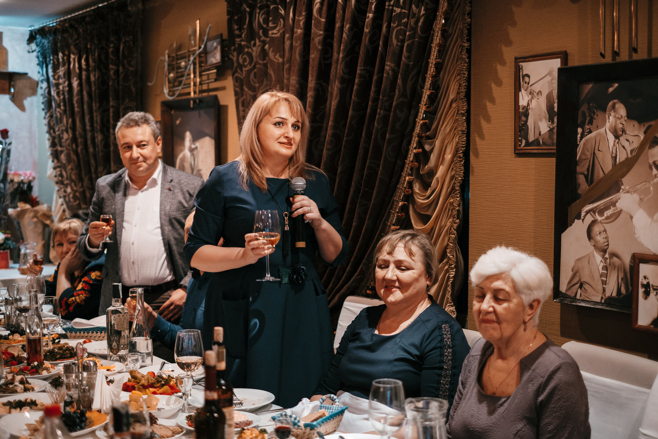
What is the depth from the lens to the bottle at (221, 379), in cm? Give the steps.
Opposite edges: (217, 326), (231, 438)
Real span across the view ≈ 29.4 cm
Span in the image = √((231 − 217)² + (438 − 326)²) = 113 px
Focal length ≈ 970 px
Distance from the camera = focal length × real span / span in the image = 970 × 29.4 / 113 = 252.4 cm
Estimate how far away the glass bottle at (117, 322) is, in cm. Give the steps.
Opposite edges: (116, 282), (119, 361)
Real span across the view ≈ 28.5 cm
Span in the image = √((119 − 116)² + (361 − 282)²) = 79 px
Distance from the camera = focal length × real span / span in the image = 970 × 28.5 / 79 = 349.9 cm
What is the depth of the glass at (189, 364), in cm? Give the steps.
Opposite edges: (188, 329), (188, 412)
Real span across the view ≈ 25.2 cm
Span in the image = 412 − 329 = 83 px
Distance from the camera = focal length × real span / span in the image = 970 × 25.2 / 83 = 294.5 cm
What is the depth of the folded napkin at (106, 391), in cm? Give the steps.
Opposite edges: (101, 371), (95, 409)
Real span across the view ≈ 11.5 cm
Span in the image = √((101 − 95)² + (409 − 371)²) = 38 px
Distance from the camera = focal length × real span / span in the image = 970 × 11.5 / 38 = 293.6 cm
